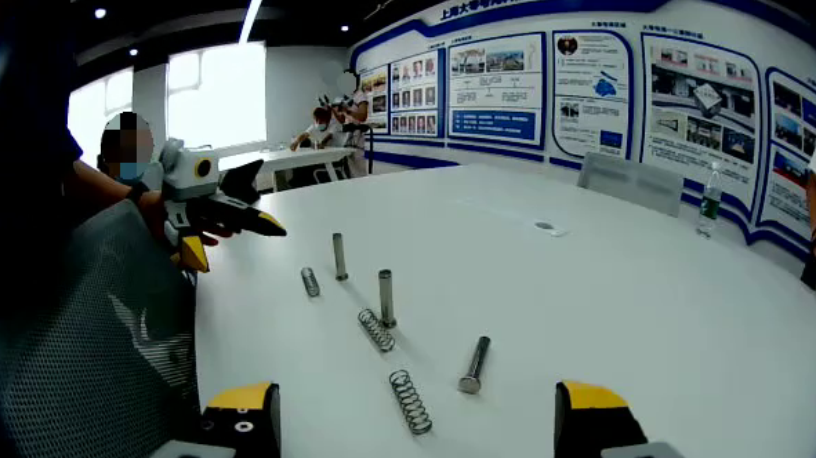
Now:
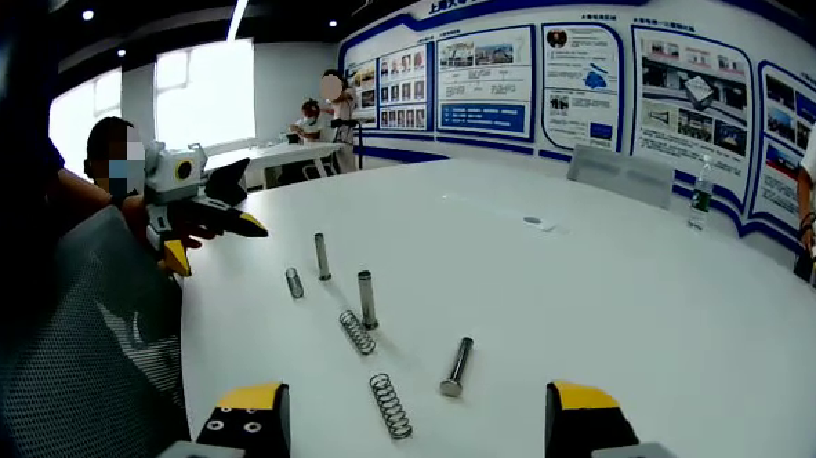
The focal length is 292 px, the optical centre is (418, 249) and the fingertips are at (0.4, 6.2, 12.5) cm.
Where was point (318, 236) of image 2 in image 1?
[336, 236]
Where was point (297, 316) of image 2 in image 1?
[313, 314]
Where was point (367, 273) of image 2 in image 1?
[388, 272]
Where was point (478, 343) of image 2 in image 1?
[494, 342]
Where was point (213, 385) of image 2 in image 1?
[222, 382]
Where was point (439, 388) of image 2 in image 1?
[458, 385]
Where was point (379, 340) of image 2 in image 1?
[398, 338]
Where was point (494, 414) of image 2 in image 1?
[510, 411]
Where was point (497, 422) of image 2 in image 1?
[513, 419]
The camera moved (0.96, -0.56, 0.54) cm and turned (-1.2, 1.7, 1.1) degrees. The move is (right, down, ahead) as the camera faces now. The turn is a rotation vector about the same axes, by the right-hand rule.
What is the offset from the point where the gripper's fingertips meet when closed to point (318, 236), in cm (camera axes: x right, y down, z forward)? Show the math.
In image 1: (336, 236)
Lens distortion: small
Corrected for the turn = (336, 236) rotated by (1.2, -1.7, -1.1) degrees = (326, 231)
Parallax in x = 326 - 318 = 8 px, too small to triangulate
Depth by eye ~ 32.4 cm
Right of the camera ~ -11.6 cm
Down from the camera ~ -1.5 cm
From the fingertips = (right, down, depth) - fingertips = (-11.6, -1.5, 32.4) - (0.4, 6.2, 12.5) = (-12.0, -7.7, 19.9) cm
Is that point where the fingertips would close? no
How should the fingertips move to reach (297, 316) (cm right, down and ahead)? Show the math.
In image 1: (313, 314)
Lens distortion: small
Corrected for the turn = (313, 314) rotated by (1.2, -1.7, -1.1) degrees = (305, 310)
Parallax in x = 305 - 297 = 8 px, too small to triangulate
Depth by eye ~ 27.8 cm
Right of the camera ~ -12.5 cm
Down from the camera ~ 6.9 cm
From the fingertips = (right, down, depth) - fingertips = (-12.5, 6.9, 27.8) - (0.4, 6.2, 12.5) = (-12.9, 0.7, 15.3) cm
Is that point where the fingertips would close? no
